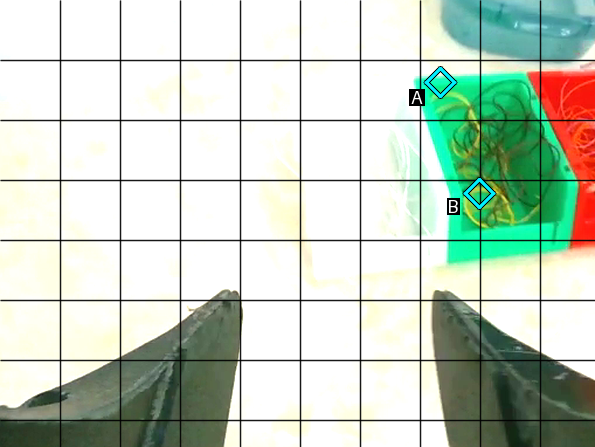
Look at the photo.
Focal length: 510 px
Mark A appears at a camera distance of 491 mm.
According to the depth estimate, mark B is 494 mm from the camera.
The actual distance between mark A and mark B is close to 116 mm.
